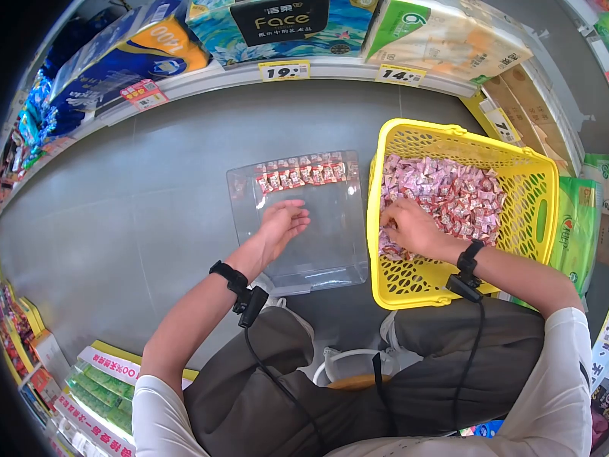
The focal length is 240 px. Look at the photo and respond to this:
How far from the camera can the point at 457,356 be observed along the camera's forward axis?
26.4 cm

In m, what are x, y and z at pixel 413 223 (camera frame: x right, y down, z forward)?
(0.198, -0.010, 0.395)

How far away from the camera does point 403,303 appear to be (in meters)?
0.355

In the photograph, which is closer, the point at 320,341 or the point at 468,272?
the point at 468,272

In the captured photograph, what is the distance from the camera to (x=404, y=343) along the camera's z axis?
0.478 metres

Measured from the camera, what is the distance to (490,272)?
0.259 metres

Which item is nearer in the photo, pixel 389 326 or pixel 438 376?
pixel 438 376

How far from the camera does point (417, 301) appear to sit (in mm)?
355

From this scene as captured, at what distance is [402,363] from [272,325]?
39.1 centimetres

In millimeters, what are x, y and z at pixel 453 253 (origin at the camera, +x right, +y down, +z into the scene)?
(240, 40, 324)

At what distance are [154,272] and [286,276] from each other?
52.2 centimetres

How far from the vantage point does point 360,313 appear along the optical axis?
0.621 meters

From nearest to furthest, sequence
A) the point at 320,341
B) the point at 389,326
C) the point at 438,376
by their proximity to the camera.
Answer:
1. the point at 438,376
2. the point at 389,326
3. the point at 320,341

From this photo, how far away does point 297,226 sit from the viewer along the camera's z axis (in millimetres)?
492

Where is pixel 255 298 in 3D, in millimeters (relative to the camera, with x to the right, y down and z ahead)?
(-81, 111, 362)

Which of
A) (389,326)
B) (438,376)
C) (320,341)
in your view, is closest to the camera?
(438,376)

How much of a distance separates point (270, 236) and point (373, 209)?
17.6cm

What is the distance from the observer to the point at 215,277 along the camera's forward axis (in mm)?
317

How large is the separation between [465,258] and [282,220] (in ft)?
1.031

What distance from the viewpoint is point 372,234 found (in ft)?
1.082

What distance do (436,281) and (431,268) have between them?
6.1cm

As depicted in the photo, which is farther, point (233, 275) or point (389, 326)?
point (389, 326)

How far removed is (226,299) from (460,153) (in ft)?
2.018
